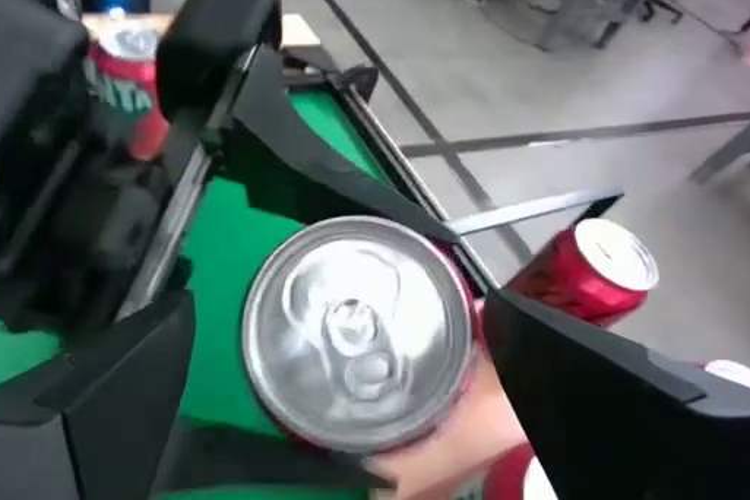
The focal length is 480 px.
<question>In your own frame, how far and which ways do you need to move to touch the red can near 122,54?</question>
<answer>15.7 cm left / 5.6 cm up / 30.5 cm forward</answer>
